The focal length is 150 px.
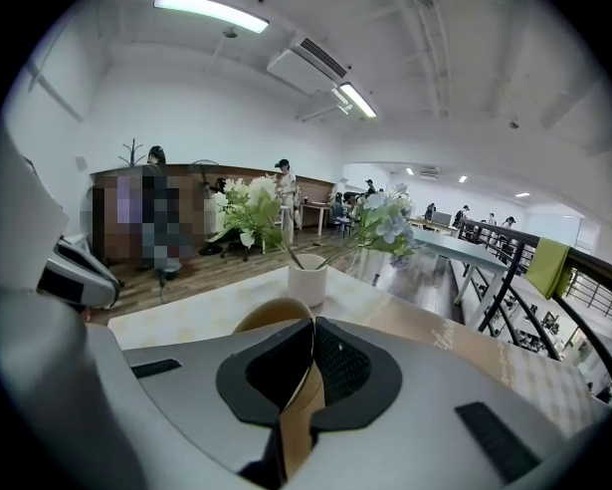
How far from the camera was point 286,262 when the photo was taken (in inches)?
87.30

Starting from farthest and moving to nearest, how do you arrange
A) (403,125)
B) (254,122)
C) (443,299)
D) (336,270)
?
1. (403,125)
2. (254,122)
3. (443,299)
4. (336,270)

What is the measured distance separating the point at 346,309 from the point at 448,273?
9.706ft

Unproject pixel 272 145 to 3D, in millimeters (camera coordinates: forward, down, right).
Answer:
(2713, -2006, -702)

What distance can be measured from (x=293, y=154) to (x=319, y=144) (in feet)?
2.964

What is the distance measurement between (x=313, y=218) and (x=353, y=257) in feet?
6.389

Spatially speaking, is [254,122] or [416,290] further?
[254,122]

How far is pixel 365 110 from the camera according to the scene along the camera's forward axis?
2193 mm

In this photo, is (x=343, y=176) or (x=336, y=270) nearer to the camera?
(x=336, y=270)

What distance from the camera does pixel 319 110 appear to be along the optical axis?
8.569 ft

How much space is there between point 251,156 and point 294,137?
3.669 ft

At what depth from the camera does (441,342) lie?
192 mm

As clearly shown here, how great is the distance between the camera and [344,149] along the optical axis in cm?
390.0

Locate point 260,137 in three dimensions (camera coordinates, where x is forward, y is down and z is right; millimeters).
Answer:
(2503, -2061, -900)

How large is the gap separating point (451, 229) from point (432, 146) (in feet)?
6.183

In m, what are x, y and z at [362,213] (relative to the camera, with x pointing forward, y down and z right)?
(0.254, -0.056, 0.100)

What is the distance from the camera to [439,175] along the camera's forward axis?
130.05 inches

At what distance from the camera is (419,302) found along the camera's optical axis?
135.8 cm

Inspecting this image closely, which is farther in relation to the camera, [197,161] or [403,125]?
[403,125]

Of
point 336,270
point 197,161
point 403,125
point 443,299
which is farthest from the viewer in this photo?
point 403,125

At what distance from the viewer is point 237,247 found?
8.540 feet

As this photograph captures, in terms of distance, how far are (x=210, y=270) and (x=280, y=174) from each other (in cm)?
231.6

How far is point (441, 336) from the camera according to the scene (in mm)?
206
